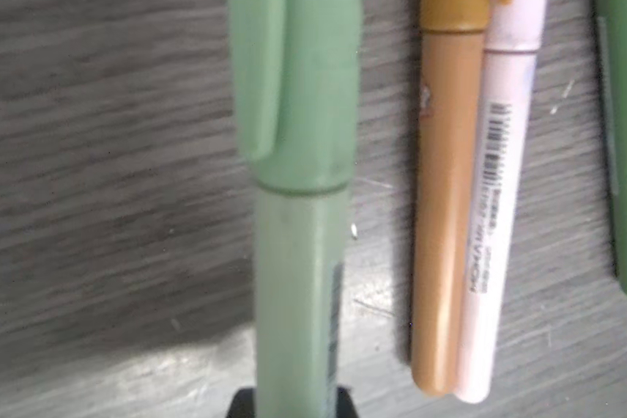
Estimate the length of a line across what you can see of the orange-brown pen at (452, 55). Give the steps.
True span ≈ 1.1 cm
Opposite edges: (422, 54), (482, 57)
Span in pixels = √((482 − 422)² + (57 − 54)²) = 60 px
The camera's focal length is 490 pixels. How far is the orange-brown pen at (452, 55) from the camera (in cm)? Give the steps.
Depth = focal length × true span / span in pixels = 490 × 1.1 / 60 = 9.0 cm
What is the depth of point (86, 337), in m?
0.101
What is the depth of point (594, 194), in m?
0.127
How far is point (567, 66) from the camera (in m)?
0.116
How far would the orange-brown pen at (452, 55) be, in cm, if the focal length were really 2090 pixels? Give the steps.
Depth = focal length × true span / span in pixels = 2090 × 1.1 / 60 = 38.3 cm
